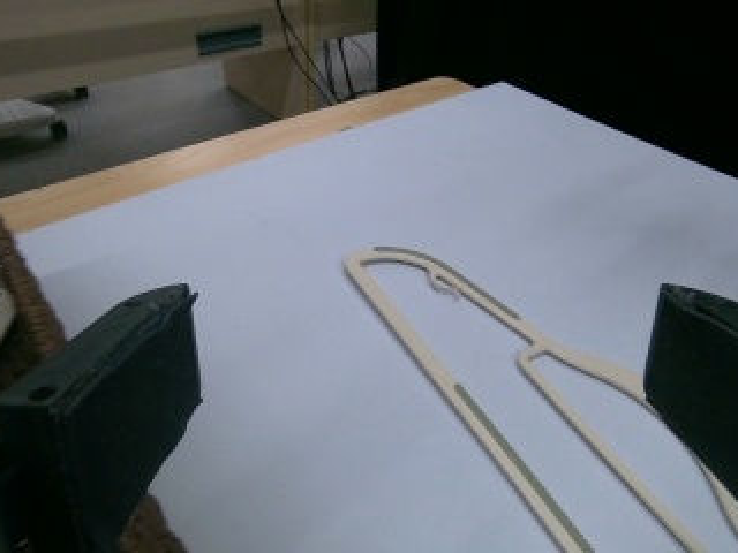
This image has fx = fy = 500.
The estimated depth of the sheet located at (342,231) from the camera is 410 mm.
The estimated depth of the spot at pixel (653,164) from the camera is 537 mm.
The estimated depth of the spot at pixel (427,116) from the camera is 590 mm.
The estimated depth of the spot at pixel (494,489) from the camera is 255 mm.
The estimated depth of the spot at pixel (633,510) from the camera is 251 mm.
